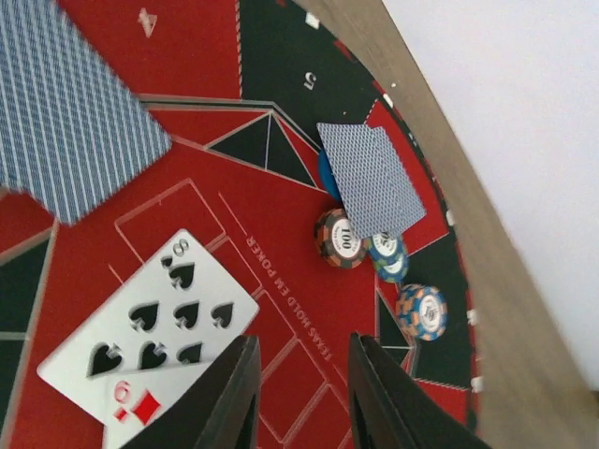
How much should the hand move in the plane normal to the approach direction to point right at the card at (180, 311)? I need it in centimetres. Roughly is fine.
left by 6 centimetres, then down by 4 centimetres
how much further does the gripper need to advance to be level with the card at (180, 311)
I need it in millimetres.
around 70 millimetres
